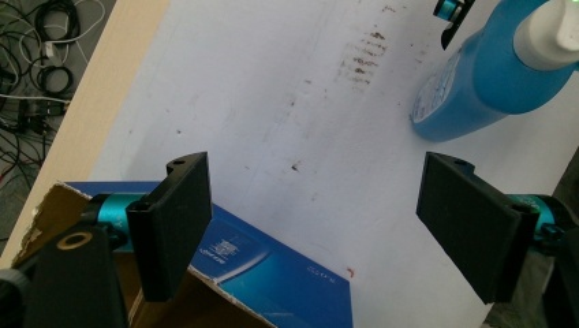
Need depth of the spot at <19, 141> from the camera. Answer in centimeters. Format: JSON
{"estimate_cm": 124.5}
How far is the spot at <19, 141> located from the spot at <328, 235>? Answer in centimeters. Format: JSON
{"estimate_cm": 150.1}
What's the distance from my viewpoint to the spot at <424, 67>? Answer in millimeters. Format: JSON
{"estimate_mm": 335}
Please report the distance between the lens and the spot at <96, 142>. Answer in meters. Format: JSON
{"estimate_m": 0.412}
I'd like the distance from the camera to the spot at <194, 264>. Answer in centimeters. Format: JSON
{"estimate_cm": 20.4}
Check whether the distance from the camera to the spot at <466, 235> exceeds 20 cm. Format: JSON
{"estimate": false}
